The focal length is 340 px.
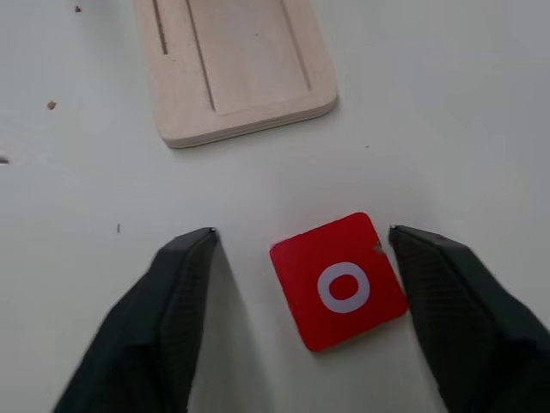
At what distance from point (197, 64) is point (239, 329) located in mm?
93

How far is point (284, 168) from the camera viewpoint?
0.12 m

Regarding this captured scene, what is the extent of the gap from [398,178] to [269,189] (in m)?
0.05

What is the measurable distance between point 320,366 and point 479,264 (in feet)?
0.18

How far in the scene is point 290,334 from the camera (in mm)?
104

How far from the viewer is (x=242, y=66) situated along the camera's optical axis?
0.411 feet

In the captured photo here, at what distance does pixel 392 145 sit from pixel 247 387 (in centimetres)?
9.5

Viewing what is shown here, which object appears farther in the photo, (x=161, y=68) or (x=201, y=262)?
(x=161, y=68)

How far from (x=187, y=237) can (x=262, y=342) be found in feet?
0.14

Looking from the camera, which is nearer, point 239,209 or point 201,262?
point 201,262

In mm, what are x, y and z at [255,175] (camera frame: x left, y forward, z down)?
(5, 120, -11)

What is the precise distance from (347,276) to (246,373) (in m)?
0.04

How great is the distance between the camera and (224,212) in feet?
0.38

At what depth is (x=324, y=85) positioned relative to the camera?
123mm

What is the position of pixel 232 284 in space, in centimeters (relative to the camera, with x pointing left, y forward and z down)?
(1.2, 10.7, 2.5)

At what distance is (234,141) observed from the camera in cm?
12.3

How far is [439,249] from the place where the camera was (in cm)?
7.6

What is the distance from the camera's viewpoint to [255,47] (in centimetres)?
12.8

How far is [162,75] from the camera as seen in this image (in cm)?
12.1

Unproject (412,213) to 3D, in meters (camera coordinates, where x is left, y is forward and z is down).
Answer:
(-0.049, 0.116, 0.003)
